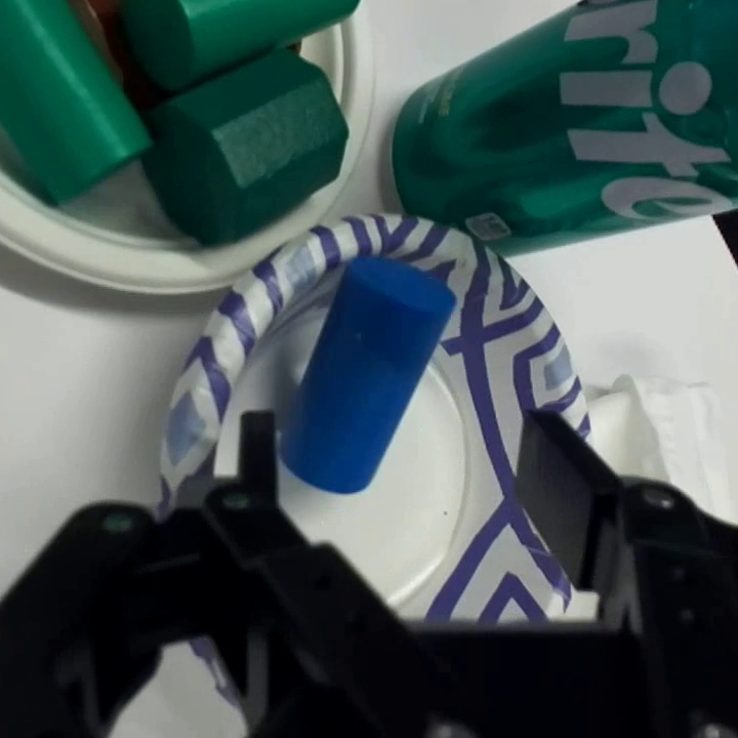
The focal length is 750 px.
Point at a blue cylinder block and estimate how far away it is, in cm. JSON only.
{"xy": [367, 373], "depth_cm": 19.2}
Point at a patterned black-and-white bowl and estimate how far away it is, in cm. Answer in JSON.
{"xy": [500, 343], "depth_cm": 24.1}
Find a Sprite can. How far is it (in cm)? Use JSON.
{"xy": [582, 134], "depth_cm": 19.0}
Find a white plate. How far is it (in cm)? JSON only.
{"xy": [49, 251], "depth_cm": 18.3}
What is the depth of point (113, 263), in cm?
19.0
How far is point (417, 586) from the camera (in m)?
0.249
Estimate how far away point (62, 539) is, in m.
0.112
